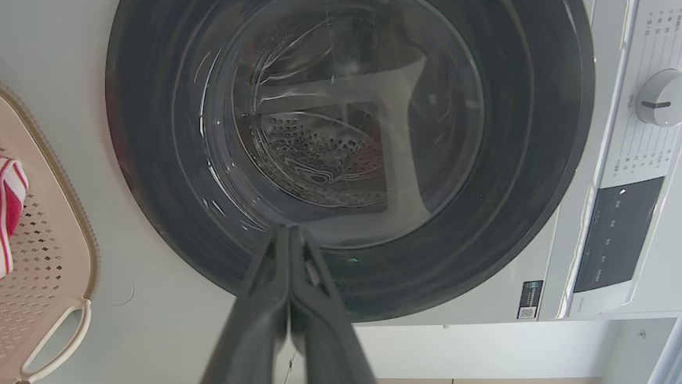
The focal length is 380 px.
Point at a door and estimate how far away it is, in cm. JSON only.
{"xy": [169, 157], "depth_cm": 40.2}
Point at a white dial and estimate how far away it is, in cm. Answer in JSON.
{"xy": [667, 96], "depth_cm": 34.7}
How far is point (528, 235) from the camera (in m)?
0.389
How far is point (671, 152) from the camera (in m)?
0.386
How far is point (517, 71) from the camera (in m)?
0.337
